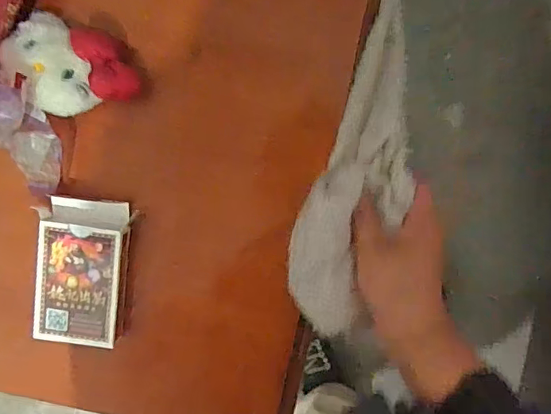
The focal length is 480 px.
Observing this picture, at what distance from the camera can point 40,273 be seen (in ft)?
1.149

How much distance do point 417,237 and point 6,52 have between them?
0.967ft

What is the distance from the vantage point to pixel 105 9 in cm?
33.2

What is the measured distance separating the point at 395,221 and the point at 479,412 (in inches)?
4.91

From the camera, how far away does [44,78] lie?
1.002 ft

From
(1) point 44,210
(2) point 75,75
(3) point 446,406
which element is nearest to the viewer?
(3) point 446,406

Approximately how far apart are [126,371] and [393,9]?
33.4 cm

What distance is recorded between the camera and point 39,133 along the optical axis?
331mm

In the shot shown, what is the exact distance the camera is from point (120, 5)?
1.085 ft

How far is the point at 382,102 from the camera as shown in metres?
0.339

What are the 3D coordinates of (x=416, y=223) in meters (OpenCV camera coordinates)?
(0.097, 0.011, 0.333)

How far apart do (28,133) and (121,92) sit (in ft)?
0.249

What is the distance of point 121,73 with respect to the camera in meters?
0.317

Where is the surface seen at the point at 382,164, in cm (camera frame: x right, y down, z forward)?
(7.5, -3.0, 33.8)

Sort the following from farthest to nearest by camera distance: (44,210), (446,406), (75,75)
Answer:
(44,210) → (75,75) → (446,406)

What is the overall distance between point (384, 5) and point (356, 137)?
0.094m

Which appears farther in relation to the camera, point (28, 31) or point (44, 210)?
point (44, 210)

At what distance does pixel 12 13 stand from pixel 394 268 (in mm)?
300

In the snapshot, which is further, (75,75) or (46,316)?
(46,316)

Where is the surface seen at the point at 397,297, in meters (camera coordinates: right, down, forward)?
(0.080, 0.059, 0.319)

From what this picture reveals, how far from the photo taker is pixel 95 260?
34.2 centimetres

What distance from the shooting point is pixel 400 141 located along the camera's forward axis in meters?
0.335

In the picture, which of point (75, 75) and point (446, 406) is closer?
point (446, 406)
